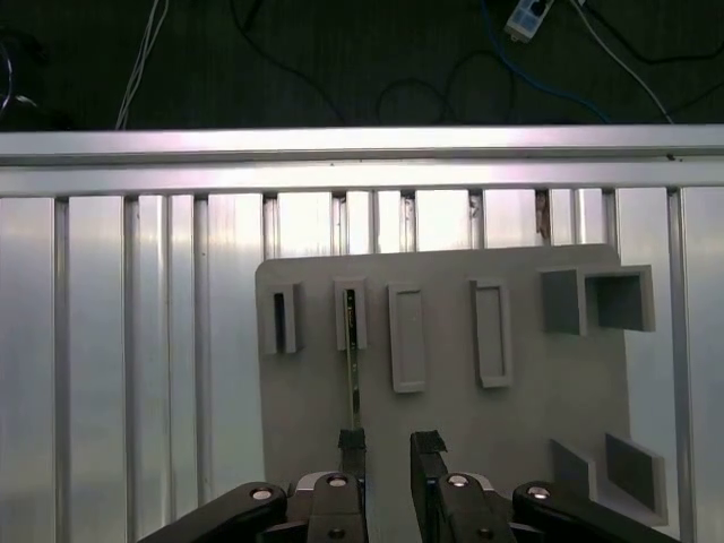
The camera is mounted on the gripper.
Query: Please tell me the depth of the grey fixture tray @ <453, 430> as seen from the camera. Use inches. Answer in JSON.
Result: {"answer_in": 9.8}
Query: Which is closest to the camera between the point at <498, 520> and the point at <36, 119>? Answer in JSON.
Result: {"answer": "point at <498, 520>"}
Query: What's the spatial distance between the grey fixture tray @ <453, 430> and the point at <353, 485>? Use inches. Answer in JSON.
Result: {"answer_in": 5.9}
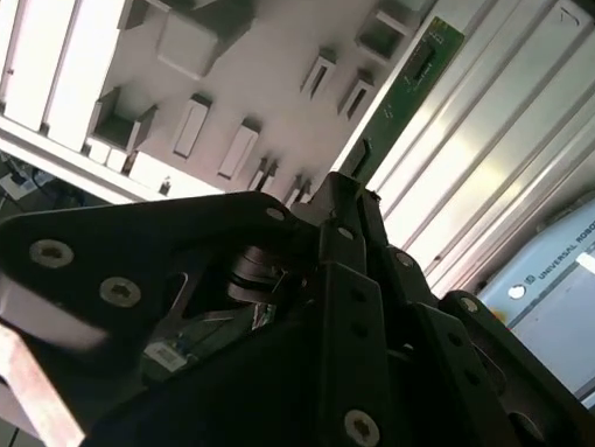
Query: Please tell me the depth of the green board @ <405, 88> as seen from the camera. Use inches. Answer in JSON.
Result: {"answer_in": 6.2}
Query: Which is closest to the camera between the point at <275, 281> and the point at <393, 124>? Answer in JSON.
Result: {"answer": "point at <275, 281>"}
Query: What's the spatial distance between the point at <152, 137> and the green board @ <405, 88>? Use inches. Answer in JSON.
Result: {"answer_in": 12.4}
